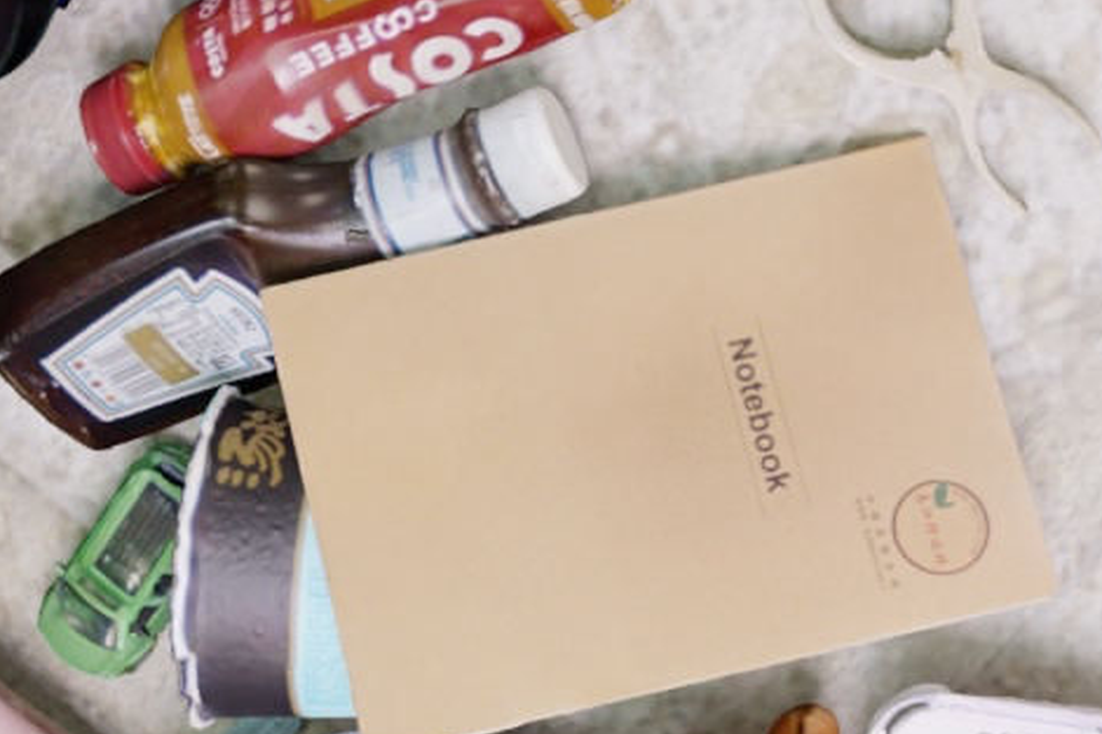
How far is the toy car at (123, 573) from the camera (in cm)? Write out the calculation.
Endpoints: (191, 447), (60, 659)
Real size ≈ 8.6 cm
Size in pixels = √((191 - 60)² + (659 - 447)²) = 249 px
Focal length ≈ 2150 px
Depth = focal length · real size / size in pixels = 2150 · 8.6 / 249 = 74.3 cm
